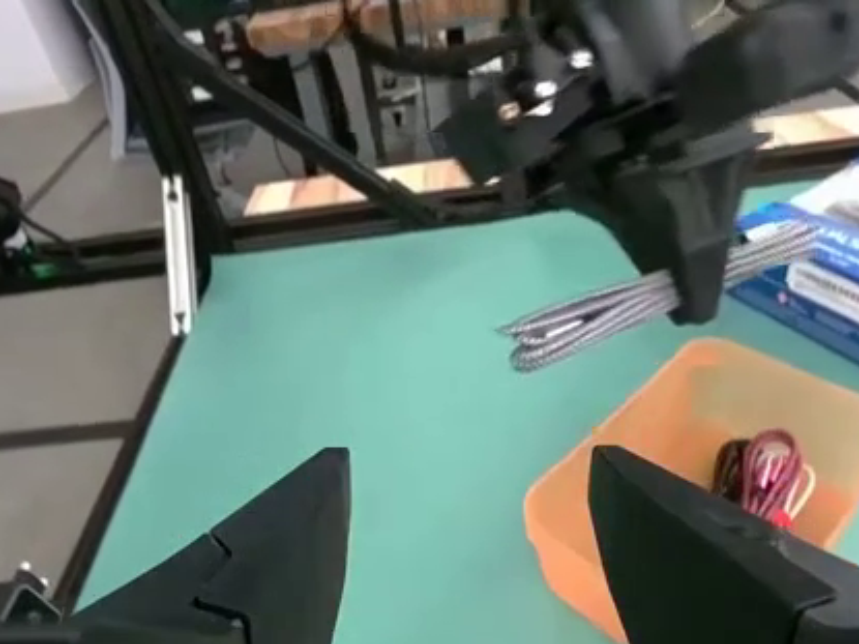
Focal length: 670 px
**Question:** Fingertips: closer than 200mm to the orange tray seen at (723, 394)? (yes/no)
**Answer:** no

